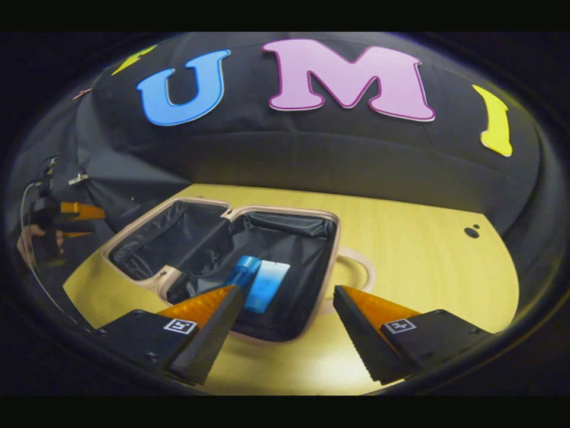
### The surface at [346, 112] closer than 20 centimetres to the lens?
No.

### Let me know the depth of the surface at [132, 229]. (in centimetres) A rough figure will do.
35 centimetres.

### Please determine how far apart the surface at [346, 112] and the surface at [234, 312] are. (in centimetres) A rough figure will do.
44 centimetres.

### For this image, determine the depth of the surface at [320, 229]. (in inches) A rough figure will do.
15 inches.

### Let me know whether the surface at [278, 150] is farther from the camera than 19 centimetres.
Yes.

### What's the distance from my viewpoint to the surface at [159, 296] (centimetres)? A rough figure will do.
22 centimetres.

